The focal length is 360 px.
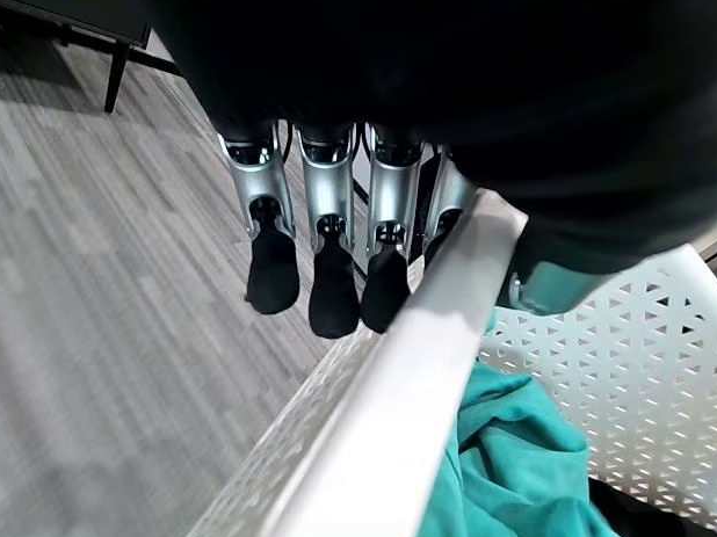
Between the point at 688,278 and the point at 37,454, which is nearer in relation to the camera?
the point at 688,278

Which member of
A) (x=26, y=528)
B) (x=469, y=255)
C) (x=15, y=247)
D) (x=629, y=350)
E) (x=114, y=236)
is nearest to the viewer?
(x=469, y=255)

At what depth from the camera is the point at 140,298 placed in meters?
0.83

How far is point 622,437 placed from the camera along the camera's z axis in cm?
22.7

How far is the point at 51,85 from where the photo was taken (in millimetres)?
1125

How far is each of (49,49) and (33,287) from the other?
981mm

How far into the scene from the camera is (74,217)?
0.88 m

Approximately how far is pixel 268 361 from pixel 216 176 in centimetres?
74.7

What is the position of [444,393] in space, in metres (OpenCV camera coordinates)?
(0.015, 0.022, 0.062)

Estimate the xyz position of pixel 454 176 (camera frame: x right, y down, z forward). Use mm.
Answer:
(27, -26, 105)

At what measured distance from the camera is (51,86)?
1.12m

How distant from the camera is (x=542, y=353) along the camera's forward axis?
0.23m

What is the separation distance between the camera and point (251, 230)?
0.407ft

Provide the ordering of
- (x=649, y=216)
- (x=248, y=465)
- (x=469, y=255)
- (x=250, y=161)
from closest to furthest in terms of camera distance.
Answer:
(x=649, y=216)
(x=469, y=255)
(x=250, y=161)
(x=248, y=465)

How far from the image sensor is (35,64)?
114.6 cm

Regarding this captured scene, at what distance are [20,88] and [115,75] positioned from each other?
9.51 inches

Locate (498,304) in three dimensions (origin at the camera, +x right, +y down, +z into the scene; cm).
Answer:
(4.2, 1.1, 10.8)

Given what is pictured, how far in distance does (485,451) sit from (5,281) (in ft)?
2.89

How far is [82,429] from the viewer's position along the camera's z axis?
595 mm

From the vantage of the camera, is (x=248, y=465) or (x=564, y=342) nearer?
(x=248, y=465)

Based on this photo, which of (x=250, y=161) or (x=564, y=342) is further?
(x=564, y=342)

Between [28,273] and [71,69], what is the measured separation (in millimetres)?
874
